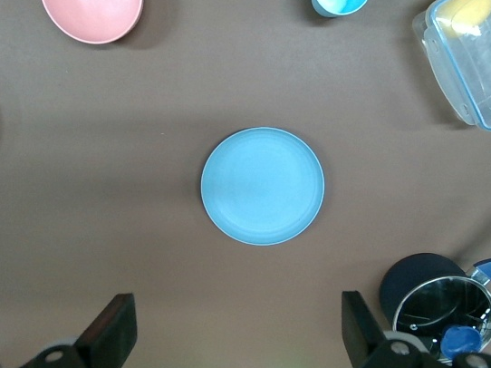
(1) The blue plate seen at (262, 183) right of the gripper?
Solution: yep
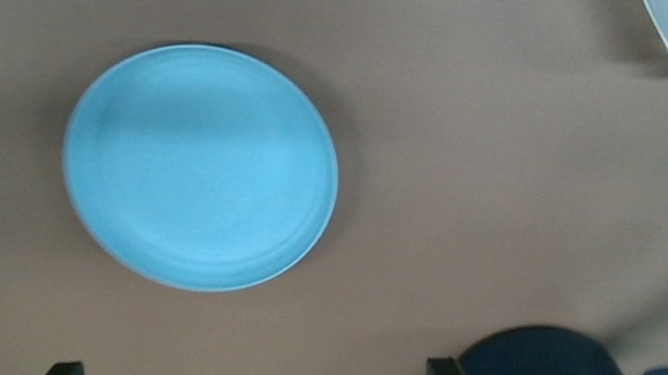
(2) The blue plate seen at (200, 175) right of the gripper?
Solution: nope
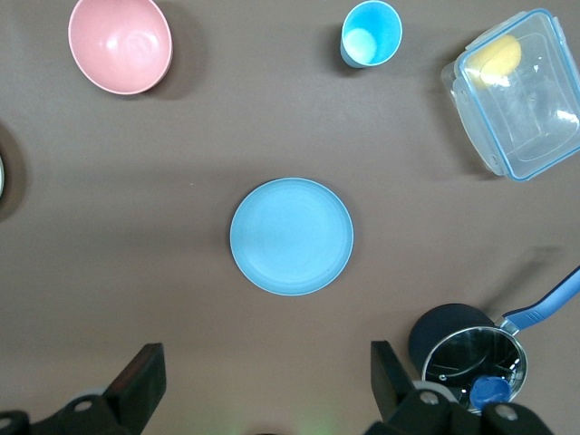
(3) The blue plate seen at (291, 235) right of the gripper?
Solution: yep
